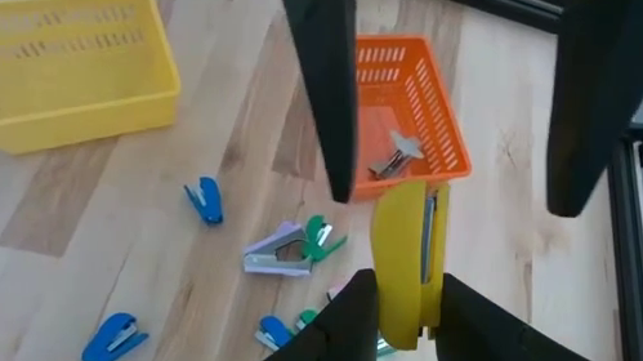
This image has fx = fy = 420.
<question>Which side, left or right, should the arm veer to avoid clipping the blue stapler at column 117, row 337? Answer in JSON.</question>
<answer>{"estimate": "right"}</answer>
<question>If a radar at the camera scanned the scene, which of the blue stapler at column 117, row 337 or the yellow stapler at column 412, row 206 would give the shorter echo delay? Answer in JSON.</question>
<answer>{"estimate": "the yellow stapler"}</answer>
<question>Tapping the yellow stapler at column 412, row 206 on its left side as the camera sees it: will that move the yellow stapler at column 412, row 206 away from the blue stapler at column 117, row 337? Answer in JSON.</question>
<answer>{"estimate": "yes"}</answer>
